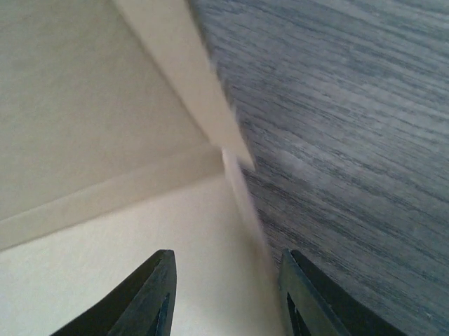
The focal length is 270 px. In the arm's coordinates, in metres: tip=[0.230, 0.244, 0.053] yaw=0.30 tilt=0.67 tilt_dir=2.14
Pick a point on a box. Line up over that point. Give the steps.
Box: at (122, 143)
Where the gripper would land: (243, 255)
Gap right in the picture ≈ -0.069 m
Gap up in the picture ≈ 0.059 m
Picture right, in the arm's axes = (cos(yaw), sin(yaw)) = (cos(0.30), sin(0.30)) = (0.955, 0.296)
Picture up, in the arm's axes = (-sin(yaw), cos(yaw)) = (-0.296, 0.955)
Move = gap right × picture right + gap up × picture up = -0.069 × (0.955, 0.296) + 0.059 × (-0.296, 0.955) = (-0.083, 0.036) m
New position = tip + move = (0.230, 0.244) + (-0.083, 0.036) = (0.147, 0.280) m
Length of the move = √((-0.083)² + 0.036²) = 0.090 m
Lined up already (within 0.02 m)? 0.090 ≥ 0.02, so no
